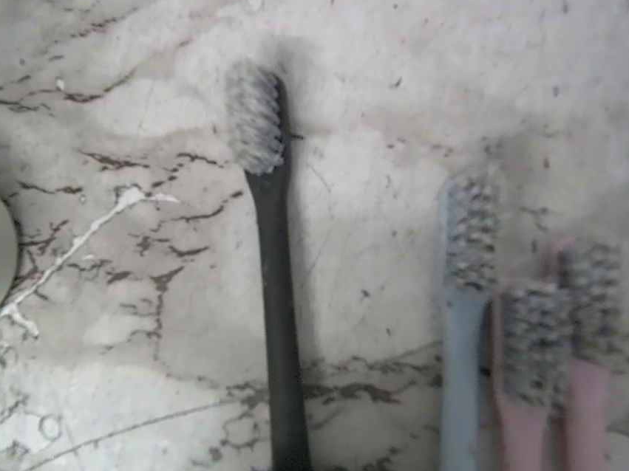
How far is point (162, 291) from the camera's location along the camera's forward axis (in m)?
0.107

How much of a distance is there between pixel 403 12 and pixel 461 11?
0.039 ft

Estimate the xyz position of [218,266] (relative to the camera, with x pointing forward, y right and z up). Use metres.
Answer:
(0.106, -0.021, -0.006)

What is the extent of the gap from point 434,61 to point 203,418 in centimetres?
8.4

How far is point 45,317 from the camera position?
110 mm

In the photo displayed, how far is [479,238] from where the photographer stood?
91 millimetres

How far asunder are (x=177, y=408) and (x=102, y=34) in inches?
3.21

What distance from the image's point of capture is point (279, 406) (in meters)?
0.096

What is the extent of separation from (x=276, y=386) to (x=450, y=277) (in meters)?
0.039

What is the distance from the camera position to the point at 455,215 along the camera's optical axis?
9.3 centimetres

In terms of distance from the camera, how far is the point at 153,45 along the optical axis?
0.366ft

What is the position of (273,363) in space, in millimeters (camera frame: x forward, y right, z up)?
(98, -8, -23)

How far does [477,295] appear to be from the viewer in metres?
0.092

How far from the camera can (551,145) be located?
3.85 inches
